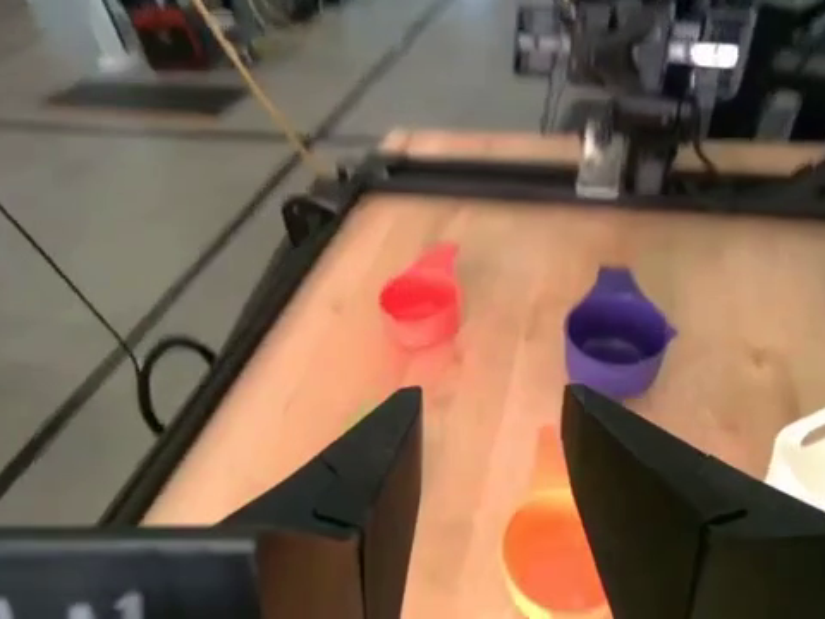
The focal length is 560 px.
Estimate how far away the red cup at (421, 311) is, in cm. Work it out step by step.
Physical span ≈ 8.6 cm
Endpoints: (417, 260), (424, 346)
Span in the image = √((424 − 417)² + (346 − 260)²) = 86 px
Distance from the camera = focal length × physical span ÷ span in the image = 560 × 8.6 ÷ 86 = 56.0 cm
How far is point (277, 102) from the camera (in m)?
3.331
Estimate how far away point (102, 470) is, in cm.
158.6
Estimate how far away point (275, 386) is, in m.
0.523
